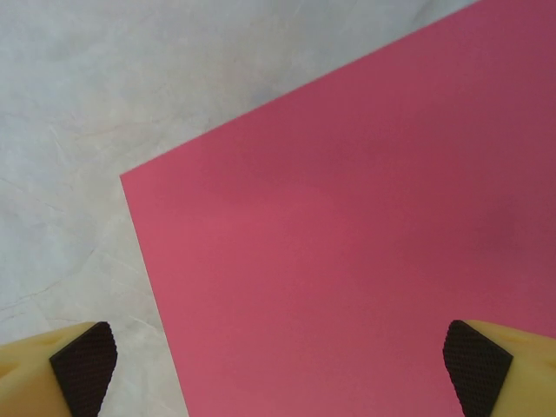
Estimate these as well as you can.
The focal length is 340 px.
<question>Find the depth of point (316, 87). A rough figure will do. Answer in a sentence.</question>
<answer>The distance between the lens and point (316, 87) is 13 cm.</answer>
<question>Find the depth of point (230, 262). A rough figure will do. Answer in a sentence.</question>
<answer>The distance between the lens and point (230, 262) is 15 cm.</answer>
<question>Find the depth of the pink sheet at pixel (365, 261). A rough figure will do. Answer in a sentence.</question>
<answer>The distance between the lens and the pink sheet at pixel (365, 261) is 13 cm.</answer>
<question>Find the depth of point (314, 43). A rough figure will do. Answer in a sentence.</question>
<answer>The distance between the lens and point (314, 43) is 13 cm.</answer>
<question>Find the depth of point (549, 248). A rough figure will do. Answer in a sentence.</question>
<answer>The distance between the lens and point (549, 248) is 11 cm.</answer>
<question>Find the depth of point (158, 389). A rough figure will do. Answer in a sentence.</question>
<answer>The distance between the lens and point (158, 389) is 17 cm.</answer>
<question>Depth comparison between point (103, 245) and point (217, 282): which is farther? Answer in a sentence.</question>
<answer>When point (103, 245) and point (217, 282) are compared by camera distance, the farther is point (103, 245).</answer>
